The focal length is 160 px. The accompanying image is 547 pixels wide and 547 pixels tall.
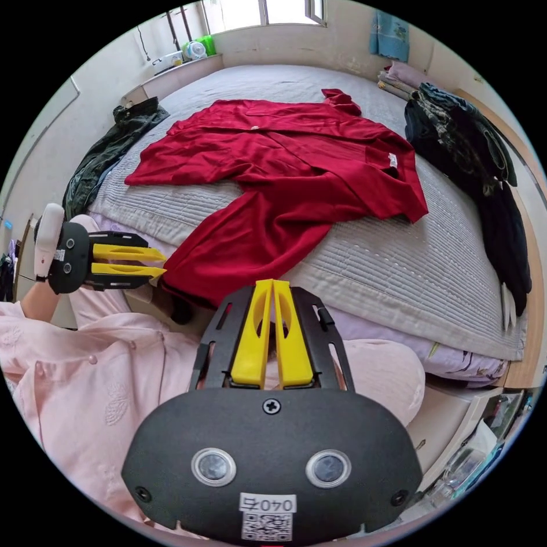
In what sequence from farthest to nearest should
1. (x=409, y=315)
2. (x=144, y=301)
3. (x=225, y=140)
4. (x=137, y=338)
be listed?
(x=144, y=301) > (x=225, y=140) > (x=137, y=338) > (x=409, y=315)

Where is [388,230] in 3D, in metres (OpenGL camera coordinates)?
(0.185, 0.072, -0.219)

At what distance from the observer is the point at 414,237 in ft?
0.701

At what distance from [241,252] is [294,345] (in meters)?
0.176

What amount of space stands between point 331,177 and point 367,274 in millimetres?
144

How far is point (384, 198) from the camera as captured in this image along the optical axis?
0.637ft

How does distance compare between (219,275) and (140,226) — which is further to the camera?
(140,226)

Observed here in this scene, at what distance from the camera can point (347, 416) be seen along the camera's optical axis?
3.7 centimetres

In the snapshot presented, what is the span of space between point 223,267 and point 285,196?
13.7 centimetres

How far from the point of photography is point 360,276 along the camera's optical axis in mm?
207

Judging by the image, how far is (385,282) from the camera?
20.2cm

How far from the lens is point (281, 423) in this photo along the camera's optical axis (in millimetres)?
37

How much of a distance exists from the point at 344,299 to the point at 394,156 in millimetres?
356

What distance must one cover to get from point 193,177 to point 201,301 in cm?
23.3

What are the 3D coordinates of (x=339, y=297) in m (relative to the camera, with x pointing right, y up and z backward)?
(0.088, -0.031, -0.205)

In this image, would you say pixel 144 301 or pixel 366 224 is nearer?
pixel 366 224

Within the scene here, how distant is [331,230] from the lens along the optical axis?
0.228 m

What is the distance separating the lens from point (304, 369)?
0.197ft

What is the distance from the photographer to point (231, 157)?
0.264 meters

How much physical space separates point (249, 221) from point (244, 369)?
208mm

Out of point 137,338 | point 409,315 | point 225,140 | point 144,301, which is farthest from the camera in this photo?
point 144,301

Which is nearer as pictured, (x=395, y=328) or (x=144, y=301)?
(x=395, y=328)

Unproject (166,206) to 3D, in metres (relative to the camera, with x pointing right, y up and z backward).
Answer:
(-0.209, 0.132, -0.265)
